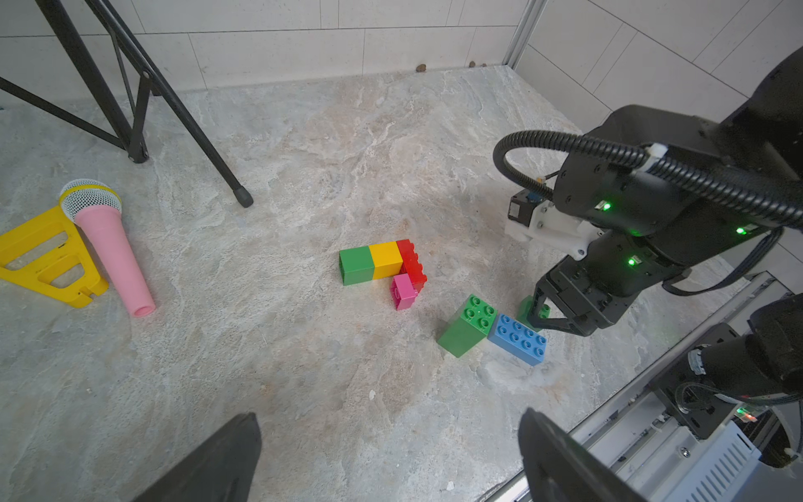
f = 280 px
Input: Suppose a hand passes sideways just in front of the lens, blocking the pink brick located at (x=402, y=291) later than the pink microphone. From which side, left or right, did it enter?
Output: left
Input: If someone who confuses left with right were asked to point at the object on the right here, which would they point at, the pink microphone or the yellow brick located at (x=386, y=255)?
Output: the pink microphone
